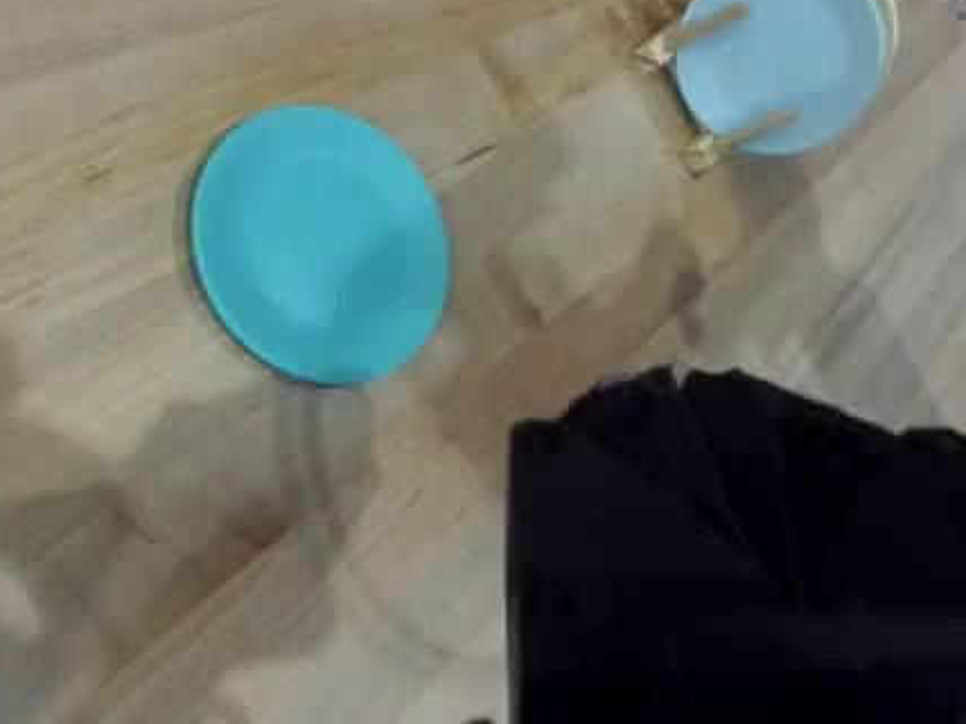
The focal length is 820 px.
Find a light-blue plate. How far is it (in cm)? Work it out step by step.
Pixel: (319, 228)
Endpoints: (319, 107), (319, 382)
Apparent size = 382 - 107 = 275 px
Real size ≈ 11.5 cm
Depth = focal length · real size / apparent size = 820 · 11.5 / 275 = 34.3 cm
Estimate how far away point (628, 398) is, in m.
0.18
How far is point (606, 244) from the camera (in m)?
0.45
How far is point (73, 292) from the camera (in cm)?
27.7
